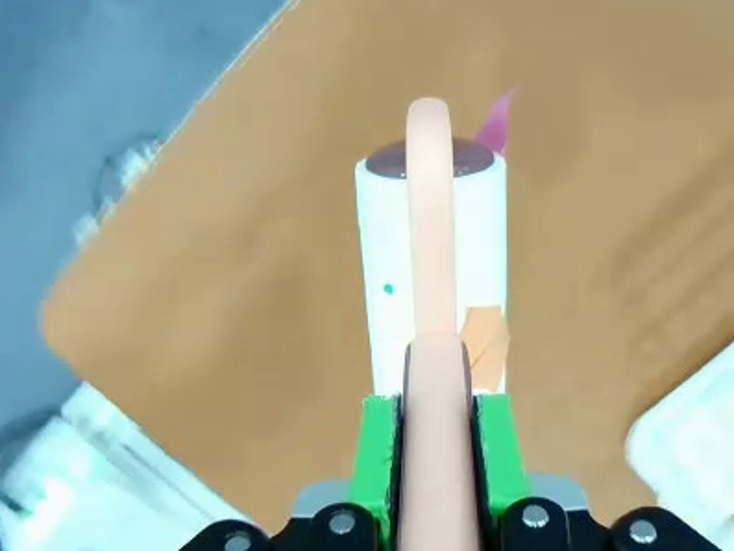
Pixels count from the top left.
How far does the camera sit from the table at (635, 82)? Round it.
About 0.38 m.
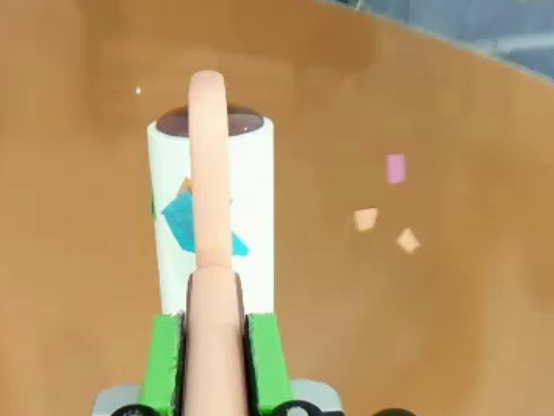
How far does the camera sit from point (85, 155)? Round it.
About 0.41 m.
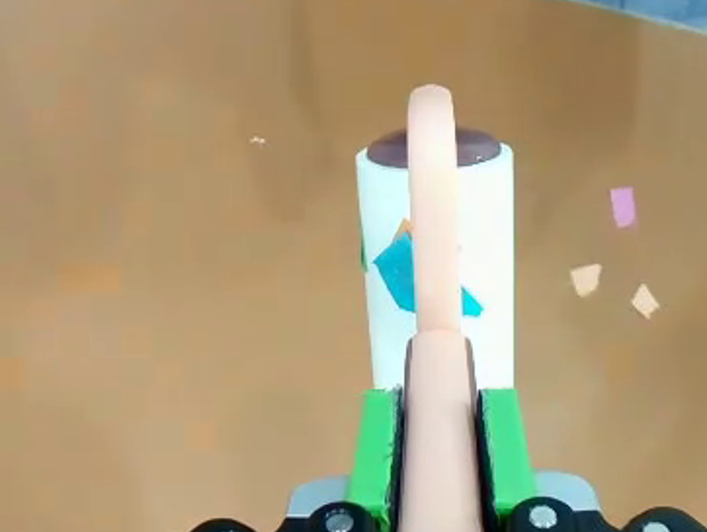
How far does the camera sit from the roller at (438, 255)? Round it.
About 0.15 m.
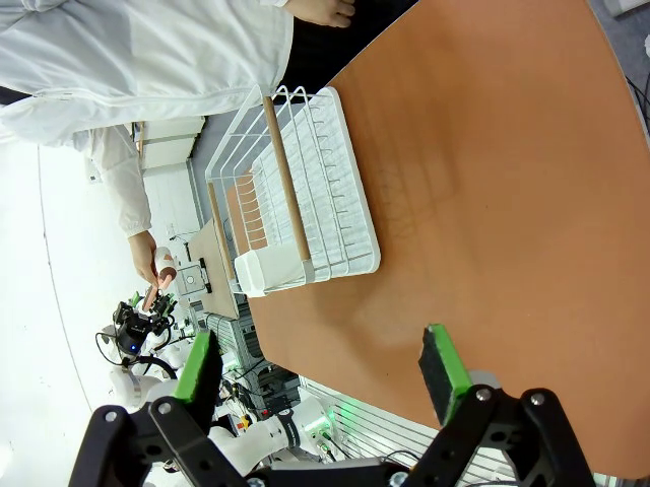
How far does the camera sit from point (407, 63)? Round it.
About 0.45 m.
